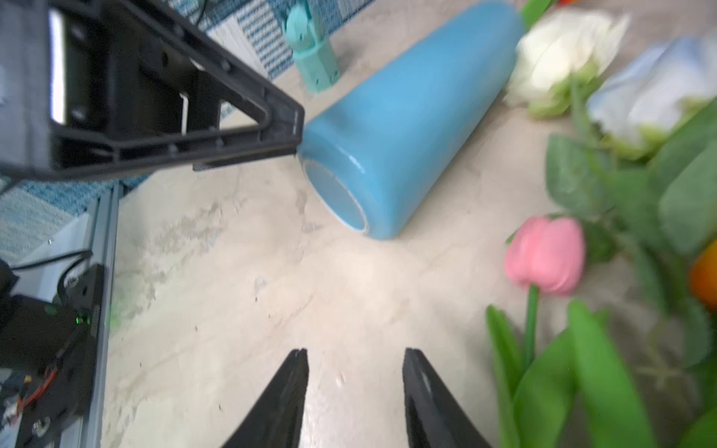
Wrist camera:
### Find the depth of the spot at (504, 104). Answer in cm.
Maybe 25.2 centimetres.

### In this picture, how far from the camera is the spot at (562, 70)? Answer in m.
The depth is 0.192 metres.

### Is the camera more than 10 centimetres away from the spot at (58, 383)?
Yes.

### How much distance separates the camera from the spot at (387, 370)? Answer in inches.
It's roughly 6.6 inches from the lens.

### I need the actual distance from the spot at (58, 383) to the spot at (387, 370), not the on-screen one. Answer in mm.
Approximately 334 millimetres.

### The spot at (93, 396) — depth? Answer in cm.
I'd say 24.6 centimetres.

